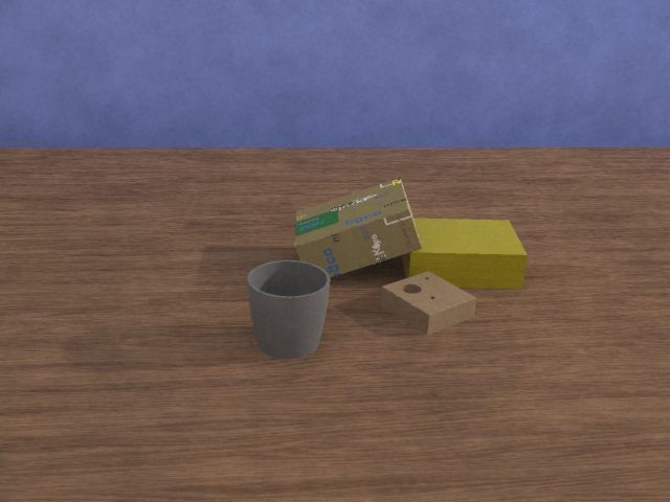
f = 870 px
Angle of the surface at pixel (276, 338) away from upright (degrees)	9
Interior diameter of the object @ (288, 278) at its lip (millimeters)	61
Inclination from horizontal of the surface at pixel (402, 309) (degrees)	90
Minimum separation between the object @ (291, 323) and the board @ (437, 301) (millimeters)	76
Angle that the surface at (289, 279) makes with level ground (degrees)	85
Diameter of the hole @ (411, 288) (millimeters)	18
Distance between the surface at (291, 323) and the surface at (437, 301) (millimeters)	145
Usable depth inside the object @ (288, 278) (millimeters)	57
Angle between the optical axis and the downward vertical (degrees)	65
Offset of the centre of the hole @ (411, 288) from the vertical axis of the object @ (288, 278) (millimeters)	125
